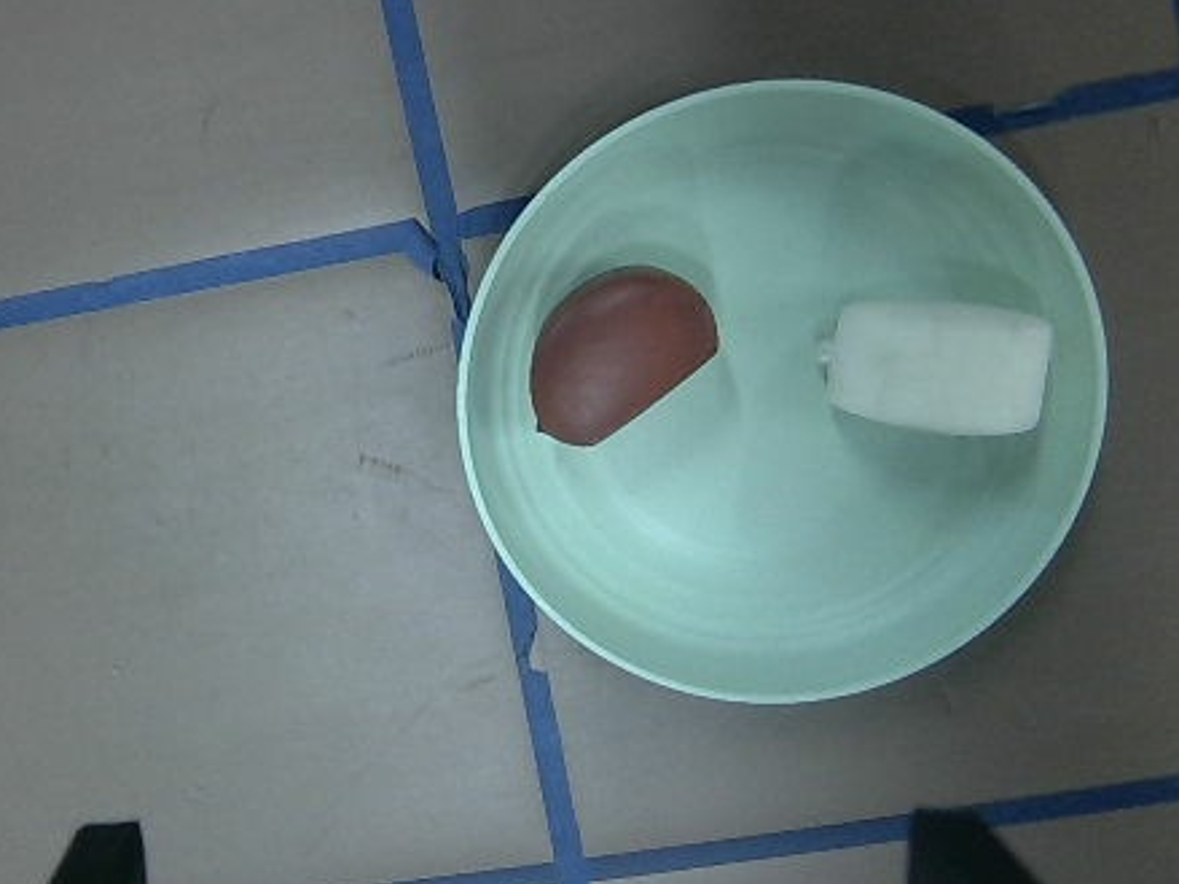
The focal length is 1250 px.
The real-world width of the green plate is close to 20 cm.
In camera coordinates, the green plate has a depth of 42 cm.
